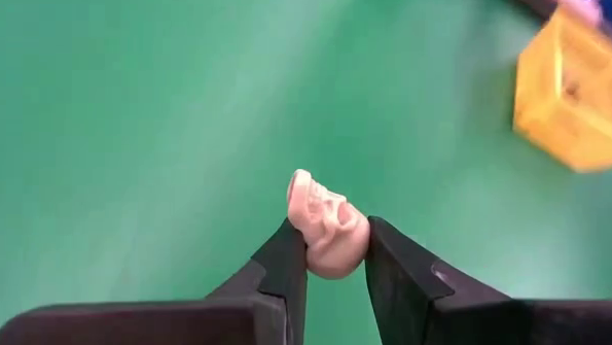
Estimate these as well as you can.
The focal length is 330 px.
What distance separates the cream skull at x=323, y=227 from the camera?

Roughly 9.4cm.

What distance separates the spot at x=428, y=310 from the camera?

Roughly 6.0cm.

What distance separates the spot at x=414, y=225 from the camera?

Roughly 23.7cm.

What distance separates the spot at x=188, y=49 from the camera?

Roughly 22.5cm.

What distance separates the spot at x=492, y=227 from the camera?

Roughly 27.0cm.

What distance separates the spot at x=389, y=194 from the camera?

Roughly 24.0cm.

